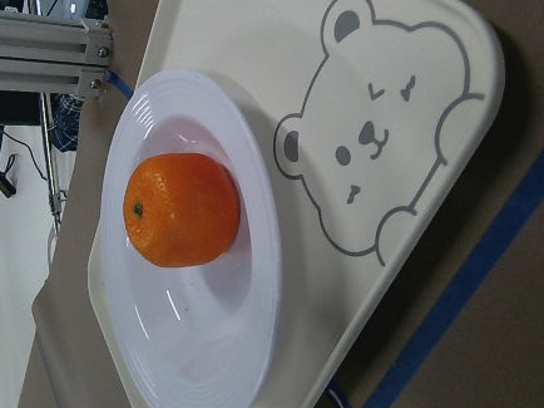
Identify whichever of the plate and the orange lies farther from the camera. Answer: the plate
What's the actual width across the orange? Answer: 71 millimeters
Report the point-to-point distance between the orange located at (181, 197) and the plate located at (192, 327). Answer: 116 millimeters
